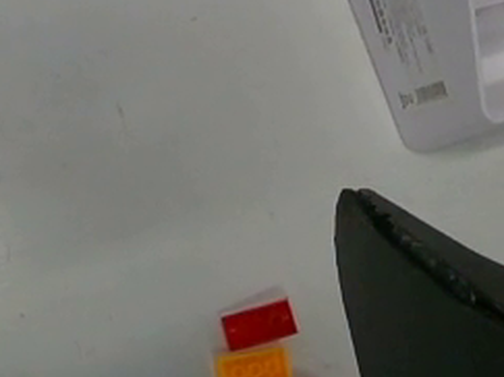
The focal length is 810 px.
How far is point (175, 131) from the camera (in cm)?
39.9
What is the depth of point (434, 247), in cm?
11.0
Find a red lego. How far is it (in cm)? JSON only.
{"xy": [260, 326], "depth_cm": 37.0}
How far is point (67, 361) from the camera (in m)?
0.360
